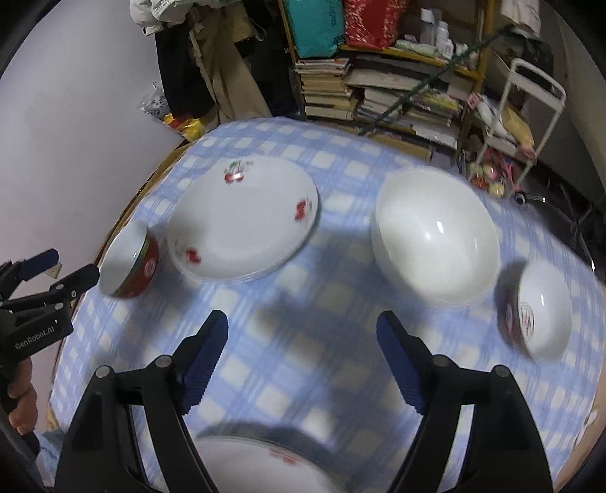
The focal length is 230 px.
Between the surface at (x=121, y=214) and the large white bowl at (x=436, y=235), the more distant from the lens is the surface at (x=121, y=214).
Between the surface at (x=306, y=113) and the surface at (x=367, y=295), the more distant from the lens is the surface at (x=306, y=113).
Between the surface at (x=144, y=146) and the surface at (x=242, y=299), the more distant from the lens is the surface at (x=144, y=146).
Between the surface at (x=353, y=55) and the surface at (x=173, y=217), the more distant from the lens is the surface at (x=353, y=55).
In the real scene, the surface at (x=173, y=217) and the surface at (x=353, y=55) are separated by 83.1 centimeters, point to point.
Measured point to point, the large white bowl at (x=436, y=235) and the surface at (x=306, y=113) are 87.4 centimeters apart.
